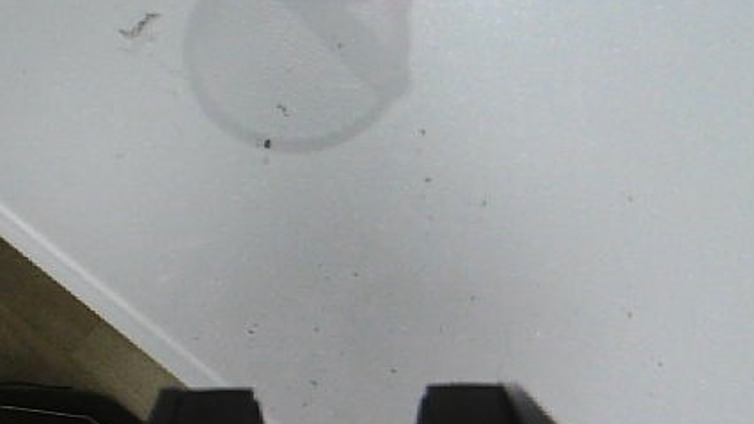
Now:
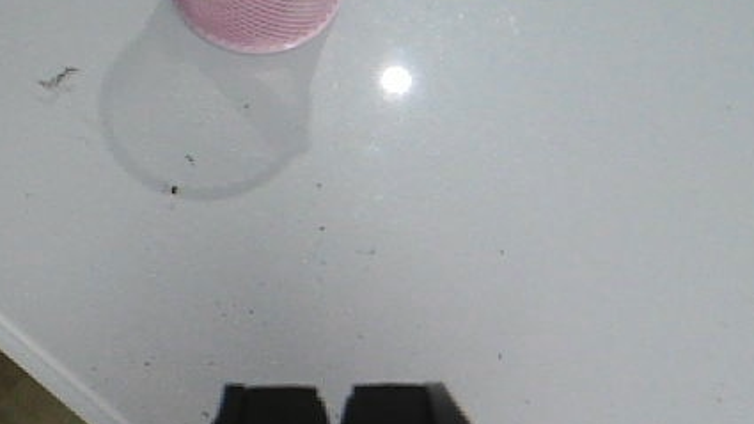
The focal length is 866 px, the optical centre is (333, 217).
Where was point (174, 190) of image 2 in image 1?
[268, 144]
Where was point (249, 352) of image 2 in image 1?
[355, 316]
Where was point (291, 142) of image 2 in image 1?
[390, 84]
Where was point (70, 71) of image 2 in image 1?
[151, 17]
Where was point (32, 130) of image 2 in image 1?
[117, 85]
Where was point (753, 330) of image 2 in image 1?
out of view
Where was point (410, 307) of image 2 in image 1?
[527, 263]
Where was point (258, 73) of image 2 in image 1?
[350, 7]
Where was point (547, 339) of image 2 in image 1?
[681, 294]
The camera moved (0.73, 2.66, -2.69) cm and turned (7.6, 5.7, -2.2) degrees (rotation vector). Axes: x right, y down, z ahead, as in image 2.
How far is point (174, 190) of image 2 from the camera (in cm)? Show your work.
Same point in image 1: (268, 144)
Lens distortion: small
With the camera's turn undone = (268, 144) rotated by (-7.6, -5.7, 2.2) degrees = (181, 255)
Parallax in y = 255 - 190 = 65 px
Pixels from centre = 255 - 217 = 38 px
Depth = (focal length * move down - pixels from centre * move ahead) / parallax = (866 * 2.66 - 38 * (-2.69)) / 65 = (2303.56 - (-102.22)) / 65 = 2405.78 / 65 = 37.0 cm
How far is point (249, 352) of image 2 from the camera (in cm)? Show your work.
Same point in image 1: (355, 316)
Lens distortion: small
With the camera's turn undone = (355, 316) rotated by (-7.6, -5.7, 2.2) degrees = (262, 434)
Parallax in y = 434 - 352 = 82 px
Pixels from centre = 434 - 217 = 217 px
Depth = (focal length * move down - pixels from centre * move ahead) / parallax = (866 * 2.66 - 217 * (-2.69)) / 82 = (2303.56 - (-583.73)) / 82 = 2887.29 / 82 = 35.2 cm
